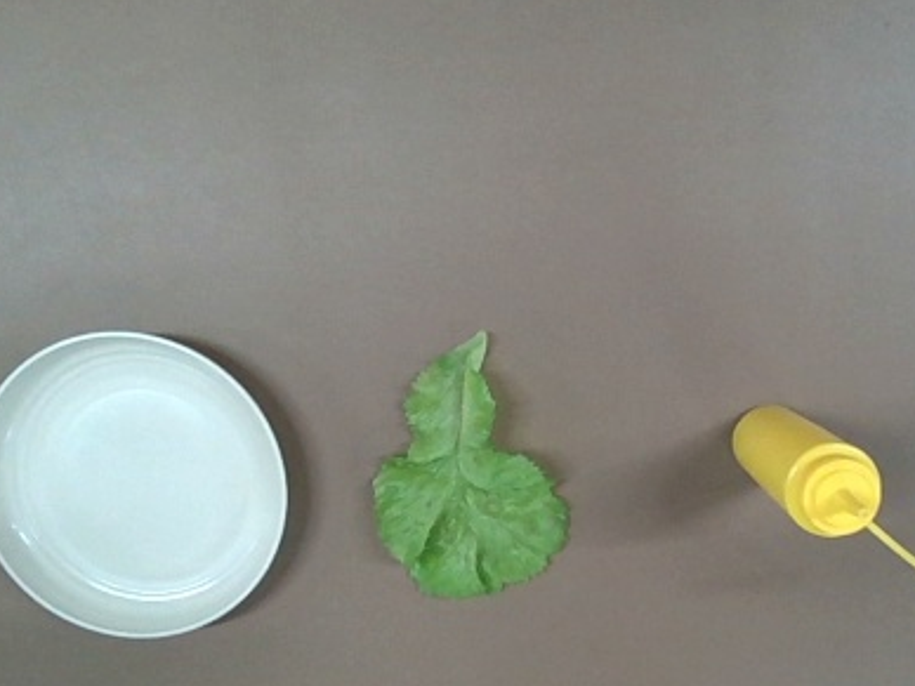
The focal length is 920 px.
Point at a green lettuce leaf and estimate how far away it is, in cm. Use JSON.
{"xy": [472, 519], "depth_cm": 58.0}
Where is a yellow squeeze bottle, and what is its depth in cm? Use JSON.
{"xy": [819, 475], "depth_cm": 43.7}
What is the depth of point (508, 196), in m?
0.559
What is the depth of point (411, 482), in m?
0.577
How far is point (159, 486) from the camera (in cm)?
58.7
